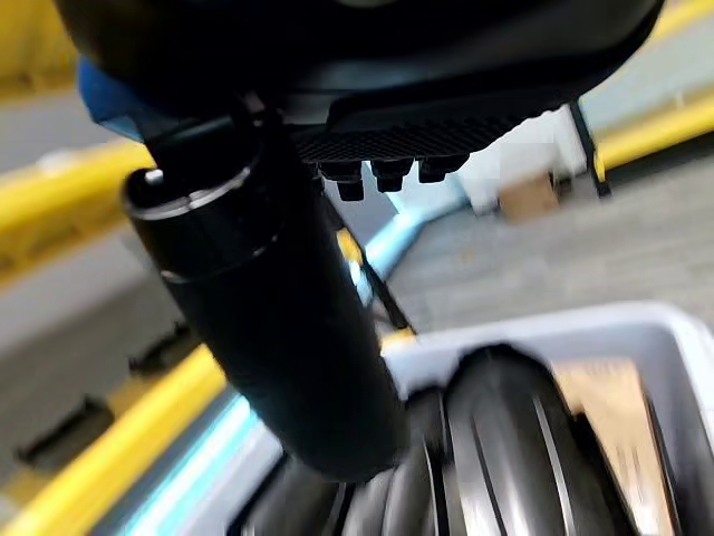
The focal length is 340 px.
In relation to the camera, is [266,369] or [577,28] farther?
[266,369]

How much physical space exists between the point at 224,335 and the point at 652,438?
0.336 metres

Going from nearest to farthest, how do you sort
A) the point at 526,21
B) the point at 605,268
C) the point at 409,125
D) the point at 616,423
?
the point at 526,21 < the point at 409,125 < the point at 616,423 < the point at 605,268

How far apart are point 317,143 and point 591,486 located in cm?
24.8

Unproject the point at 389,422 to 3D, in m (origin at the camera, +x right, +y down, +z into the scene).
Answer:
(0.009, 0.038, 0.089)

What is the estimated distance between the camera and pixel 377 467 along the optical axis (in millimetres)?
91

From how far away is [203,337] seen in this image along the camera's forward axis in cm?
6.5

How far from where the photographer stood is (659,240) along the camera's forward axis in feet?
3.585

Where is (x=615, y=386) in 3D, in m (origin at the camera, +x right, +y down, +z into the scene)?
(0.232, 0.096, 0.304)

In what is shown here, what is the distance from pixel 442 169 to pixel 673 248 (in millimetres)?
1307

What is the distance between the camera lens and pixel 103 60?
4.3cm

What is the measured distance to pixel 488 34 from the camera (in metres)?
0.043

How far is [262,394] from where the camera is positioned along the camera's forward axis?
7.1 cm

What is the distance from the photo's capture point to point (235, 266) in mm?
55

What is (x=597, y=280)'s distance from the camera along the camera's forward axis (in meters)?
1.108

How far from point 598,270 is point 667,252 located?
0.183m

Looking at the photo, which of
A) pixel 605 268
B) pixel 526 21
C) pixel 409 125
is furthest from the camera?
pixel 605 268

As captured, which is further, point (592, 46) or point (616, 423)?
point (616, 423)

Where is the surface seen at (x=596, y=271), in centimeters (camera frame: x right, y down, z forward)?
(81.1, -2.7, 115.0)

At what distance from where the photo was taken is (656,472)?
239mm

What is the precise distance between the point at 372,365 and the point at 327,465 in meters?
0.029

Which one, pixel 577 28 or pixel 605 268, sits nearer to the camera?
pixel 577 28

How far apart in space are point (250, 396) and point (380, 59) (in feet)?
0.218
